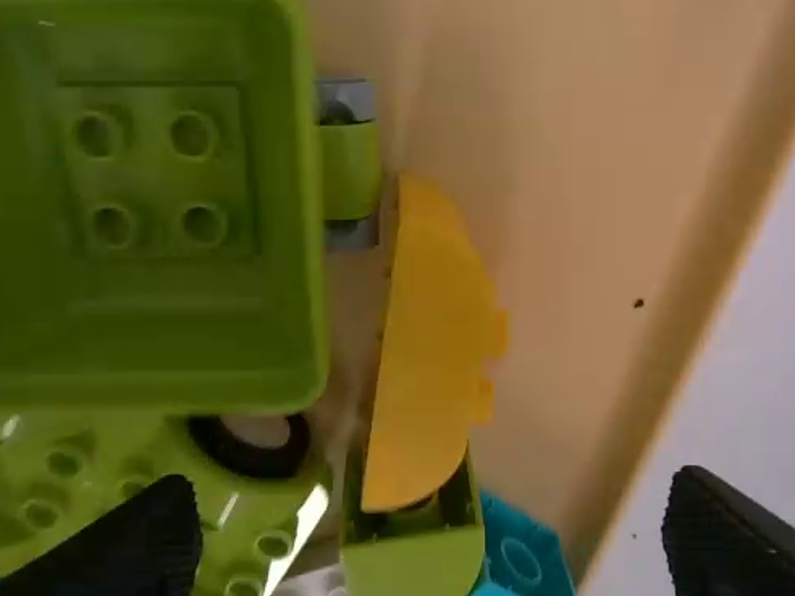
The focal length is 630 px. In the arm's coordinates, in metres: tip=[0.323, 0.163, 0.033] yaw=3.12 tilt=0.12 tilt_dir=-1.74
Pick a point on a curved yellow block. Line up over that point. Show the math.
Curved yellow block: at (443, 327)
Going straight down, the gripper lands at: (430, 402)
Error right in the image ≈ 0.003 m
Error up in the image ≈ 0.016 m
Image right, in the arm's axes = (cos(yaw), sin(yaw)) = (cos(3.12), sin(3.12)) = (-1.000, 0.022)
Image up, in the arm's axes = (-sin(yaw), cos(yaw)) = (-0.022, -1.000)
Move = error right × image right + error up × image up = 0.003 × (-1.000, 0.022) + 0.016 × (-0.022, -1.000) = (-0.003, -0.016) m
Target = tip + move = (0.323, 0.163) + (-0.003, -0.016) = (0.320, 0.147) m
Distance to move = √((-0.003)² + (-0.016)²) = 0.016 m
Lined up already (within 0.02 m)? 0.016 < 0.02, so yes
